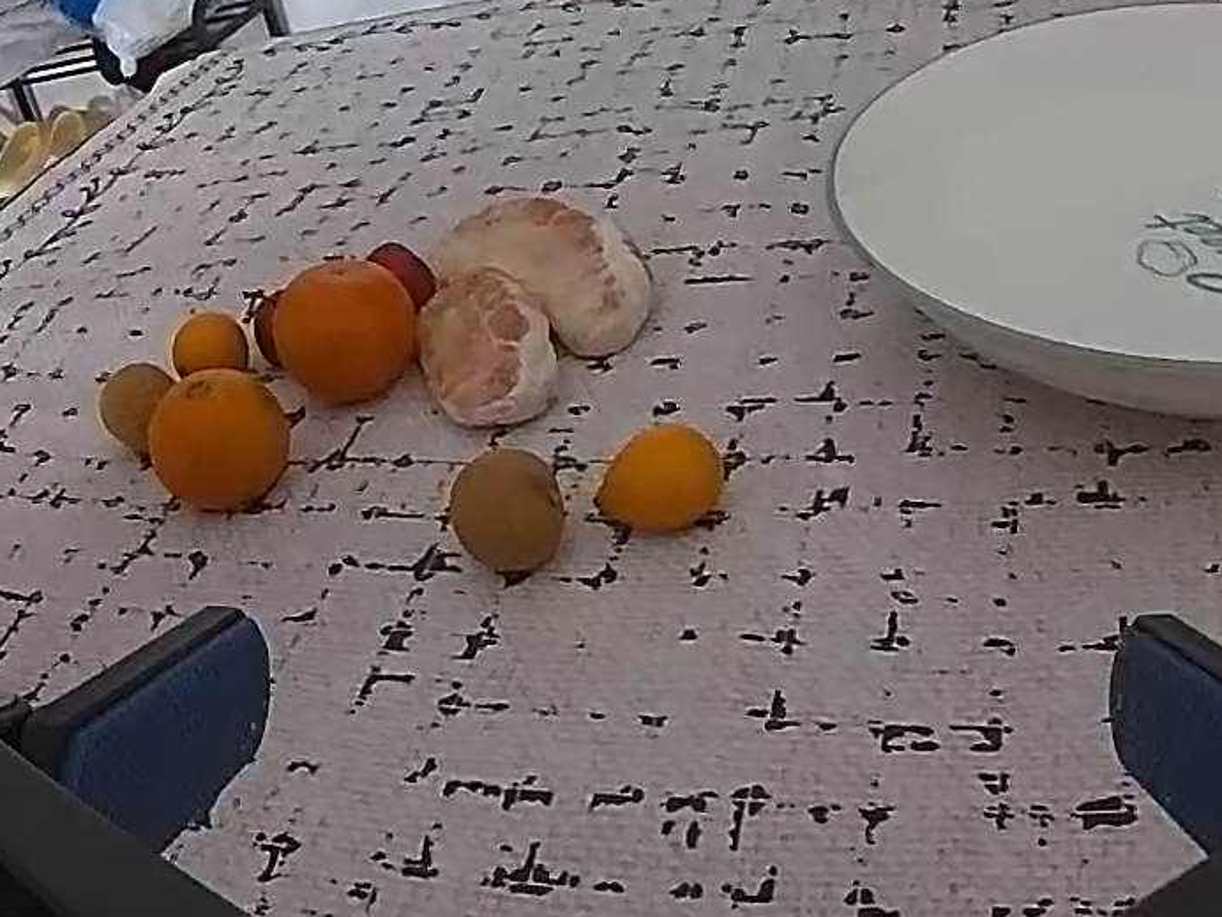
Question: Relative to the small orange at (x=218, y=435), how far left/right, up/down and forward/back is the dull green-brown fruit at (x=502, y=507), using the camera's directions? I need it in cm.
Answer: Right 8.0 cm; down 1.1 cm; back 3.8 cm

Question: For the white plate at (x=1189, y=204), the stationary target, which direction must the small orange at (x=218, y=435) be moved horizontally in the image?
Answer: Right

Question: Tell me if the white plate at (x=1189, y=204) is up or down from the dull green-brown fruit at (x=502, y=507) in this photo.
Answer: Up

Question: Is the dull green-brown fruit at (x=502, y=507) too wide to be grasped by fingers that can open only to 1.2 cm? Answer yes or no.
Answer: Yes

